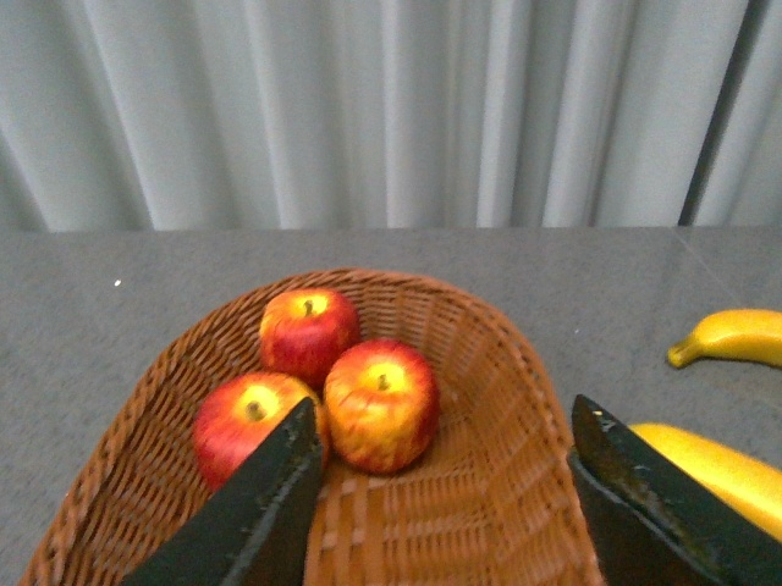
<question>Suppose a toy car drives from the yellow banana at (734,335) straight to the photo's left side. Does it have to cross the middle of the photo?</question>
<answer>Yes</answer>
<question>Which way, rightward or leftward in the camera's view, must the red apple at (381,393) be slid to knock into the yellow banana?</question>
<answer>Rightward</answer>
